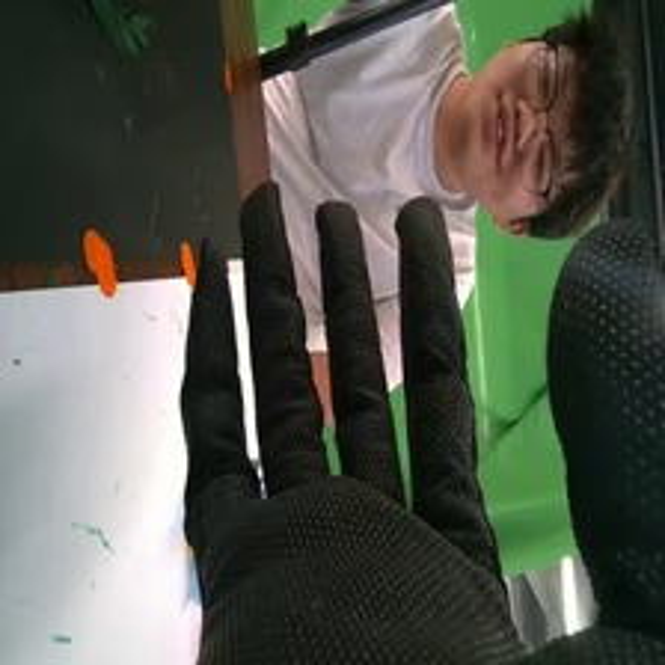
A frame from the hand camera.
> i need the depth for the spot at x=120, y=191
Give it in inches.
7.8 inches from the camera.
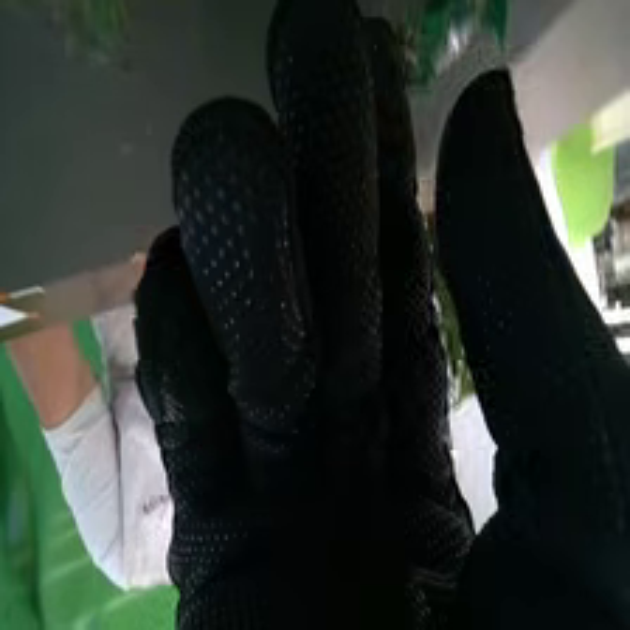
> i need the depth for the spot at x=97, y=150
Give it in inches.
6.8 inches from the camera.
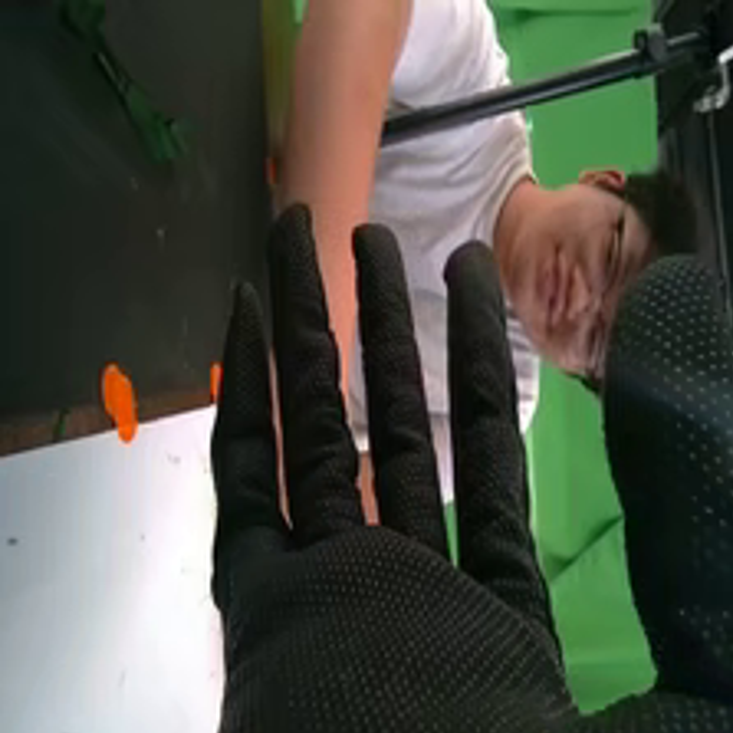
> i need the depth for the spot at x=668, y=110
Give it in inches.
87.8 inches from the camera.
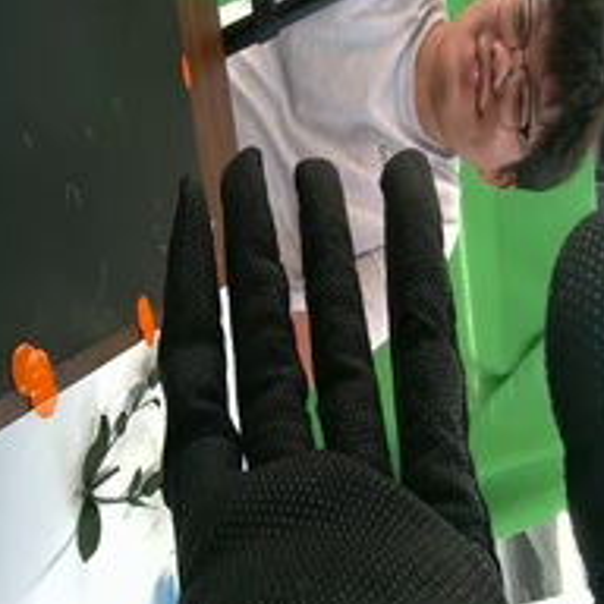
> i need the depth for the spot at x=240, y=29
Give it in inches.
18.4 inches from the camera.
